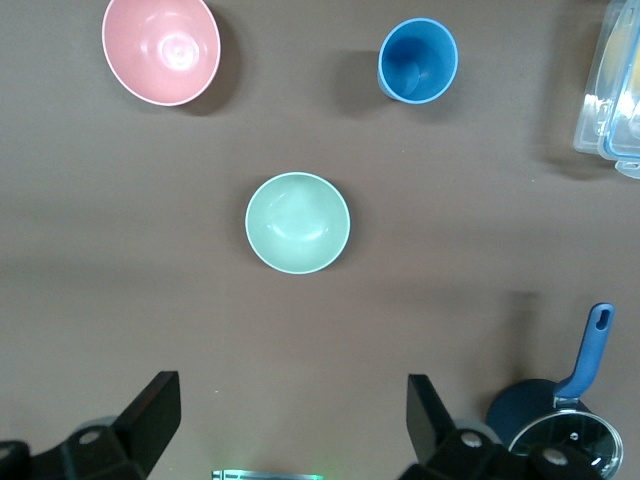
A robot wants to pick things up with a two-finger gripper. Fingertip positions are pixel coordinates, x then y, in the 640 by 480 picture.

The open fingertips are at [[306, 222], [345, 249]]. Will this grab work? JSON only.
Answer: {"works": true}

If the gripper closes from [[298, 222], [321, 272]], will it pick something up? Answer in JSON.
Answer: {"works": true}

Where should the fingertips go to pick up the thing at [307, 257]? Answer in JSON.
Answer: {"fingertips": [[292, 221], [301, 276]]}

